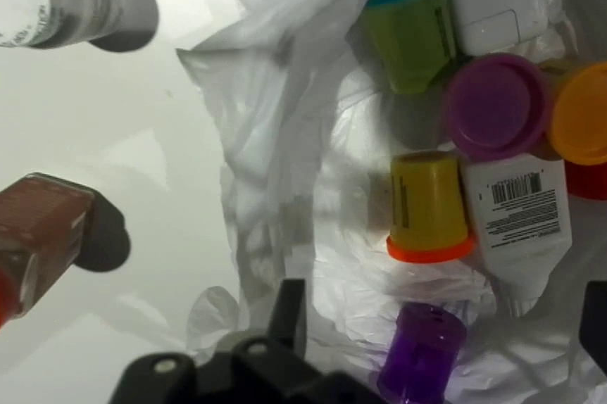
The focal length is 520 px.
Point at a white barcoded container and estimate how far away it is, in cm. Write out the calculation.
Location: (517, 194)
Opposite edges: (478, 241), (571, 228)
Apparent size = sqrt((571 - 478)**2 + (241 - 228)**2) = 94 px
Actual size ~ 5.4 cm
Distance = focal length * actual size / apparent size = 520 * 5.4 / 94 = 29.9 cm
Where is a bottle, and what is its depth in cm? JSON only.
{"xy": [6, 249], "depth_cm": 24.2}
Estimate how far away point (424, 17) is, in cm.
24.0
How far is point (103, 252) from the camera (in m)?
0.335
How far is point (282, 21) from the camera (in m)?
0.200
